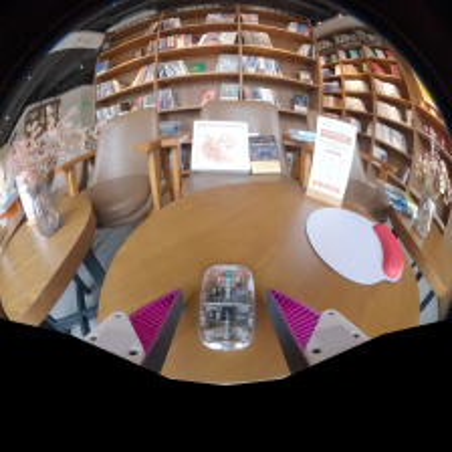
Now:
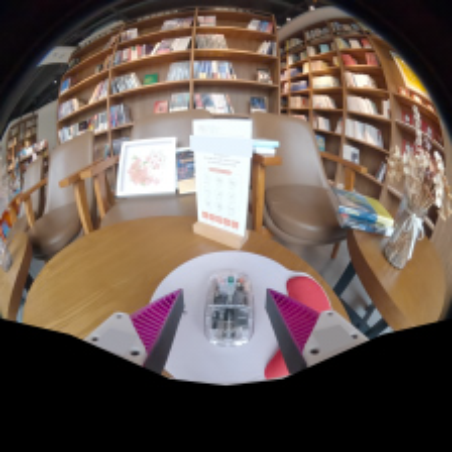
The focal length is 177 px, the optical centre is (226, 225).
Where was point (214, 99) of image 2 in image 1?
[262, 93]
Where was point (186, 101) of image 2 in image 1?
[236, 92]
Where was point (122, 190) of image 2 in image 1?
[196, 164]
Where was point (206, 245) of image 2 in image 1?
[318, 203]
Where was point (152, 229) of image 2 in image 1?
[269, 190]
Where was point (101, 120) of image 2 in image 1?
[147, 102]
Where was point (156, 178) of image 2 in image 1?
[230, 157]
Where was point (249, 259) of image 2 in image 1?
[348, 213]
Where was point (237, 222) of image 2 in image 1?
[339, 189]
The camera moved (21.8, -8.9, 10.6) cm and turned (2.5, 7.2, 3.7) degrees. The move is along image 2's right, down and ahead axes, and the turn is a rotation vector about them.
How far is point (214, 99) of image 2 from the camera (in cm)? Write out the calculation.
Same point in image 1: (262, 93)
Lens distortion: too large to triangulate
Depth ≈ 140.3 cm
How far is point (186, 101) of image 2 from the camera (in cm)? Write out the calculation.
Same point in image 1: (236, 92)
Lens distortion: too large to triangulate
Depth ≈ 136.8 cm
